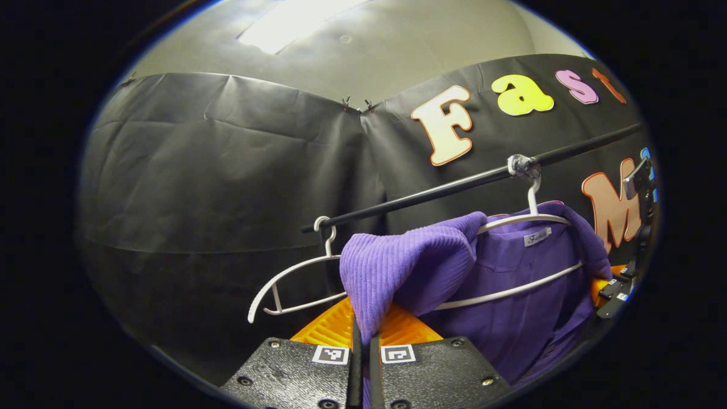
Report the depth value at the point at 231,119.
About 411 mm.

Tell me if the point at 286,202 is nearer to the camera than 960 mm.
Yes.

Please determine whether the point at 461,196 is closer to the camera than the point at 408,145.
Yes.

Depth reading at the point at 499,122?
About 480 mm from the camera.

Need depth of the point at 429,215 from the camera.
Around 647 mm.

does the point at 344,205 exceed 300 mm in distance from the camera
Yes.

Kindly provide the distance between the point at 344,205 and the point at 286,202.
Estimated: 203 mm.

